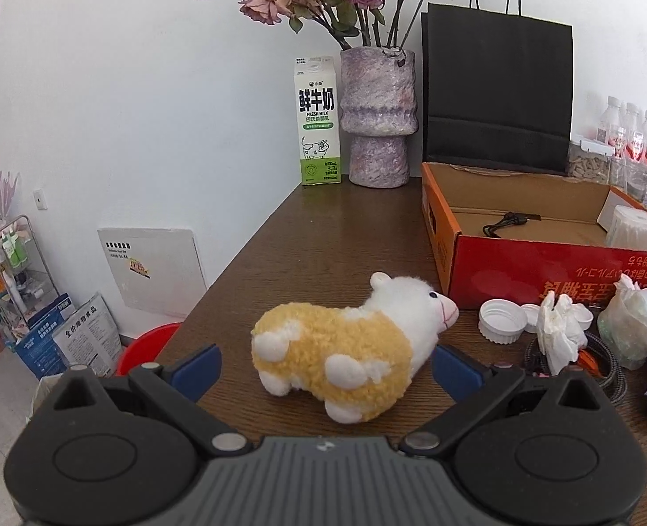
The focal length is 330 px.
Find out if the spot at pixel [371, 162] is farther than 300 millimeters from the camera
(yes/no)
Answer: yes
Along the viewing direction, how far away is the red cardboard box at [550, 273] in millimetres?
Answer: 228 millimeters
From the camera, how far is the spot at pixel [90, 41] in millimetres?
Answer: 598 millimeters
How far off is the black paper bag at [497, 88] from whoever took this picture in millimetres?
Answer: 421 millimeters
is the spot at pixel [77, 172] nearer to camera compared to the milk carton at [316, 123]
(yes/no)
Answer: no
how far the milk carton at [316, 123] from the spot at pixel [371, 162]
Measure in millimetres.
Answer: 116 millimeters
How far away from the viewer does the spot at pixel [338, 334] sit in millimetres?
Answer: 173 millimeters
